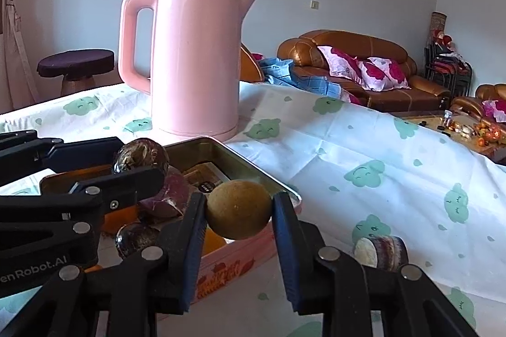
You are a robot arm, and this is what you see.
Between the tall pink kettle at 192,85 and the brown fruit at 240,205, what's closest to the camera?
The closer one is the brown fruit.
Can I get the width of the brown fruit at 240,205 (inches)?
Looks like 1 in.
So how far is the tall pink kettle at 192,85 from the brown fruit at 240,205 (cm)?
My estimate is 28 cm.
